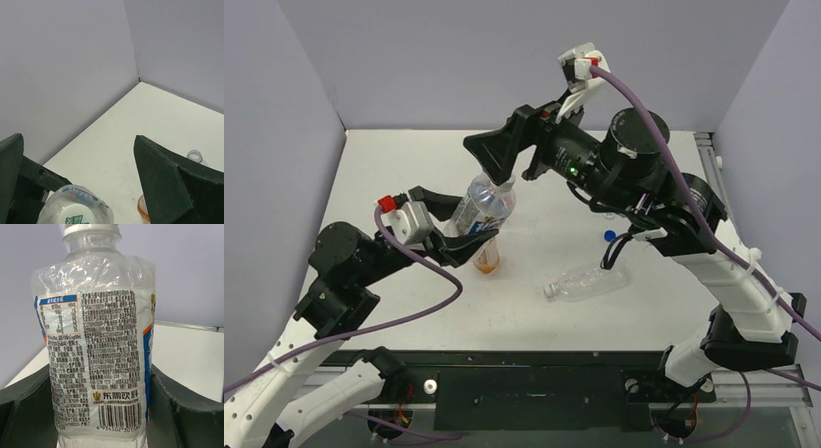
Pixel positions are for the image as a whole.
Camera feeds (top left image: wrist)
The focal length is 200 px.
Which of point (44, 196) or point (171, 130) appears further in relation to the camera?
point (171, 130)

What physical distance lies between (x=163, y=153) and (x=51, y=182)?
17.8 centimetres

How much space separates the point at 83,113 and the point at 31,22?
425mm

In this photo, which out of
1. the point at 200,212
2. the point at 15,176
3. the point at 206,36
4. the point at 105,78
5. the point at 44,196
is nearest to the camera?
the point at 200,212

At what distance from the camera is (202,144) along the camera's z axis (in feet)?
2.444

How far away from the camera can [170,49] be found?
0.792 m

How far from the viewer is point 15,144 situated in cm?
12.2

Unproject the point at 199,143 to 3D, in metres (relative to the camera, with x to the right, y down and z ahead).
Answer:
(0.299, 0.108, 0.751)

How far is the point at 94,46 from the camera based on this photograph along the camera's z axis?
776 mm

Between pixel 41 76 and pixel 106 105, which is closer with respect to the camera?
pixel 41 76

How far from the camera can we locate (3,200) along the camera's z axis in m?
0.102

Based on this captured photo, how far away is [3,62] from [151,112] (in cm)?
60.5

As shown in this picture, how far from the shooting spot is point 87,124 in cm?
91.8

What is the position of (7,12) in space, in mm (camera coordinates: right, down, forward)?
(-286, -274, 518)

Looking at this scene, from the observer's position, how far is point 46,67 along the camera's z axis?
0.664 metres

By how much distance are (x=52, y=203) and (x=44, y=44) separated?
56.6 cm

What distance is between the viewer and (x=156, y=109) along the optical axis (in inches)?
35.32
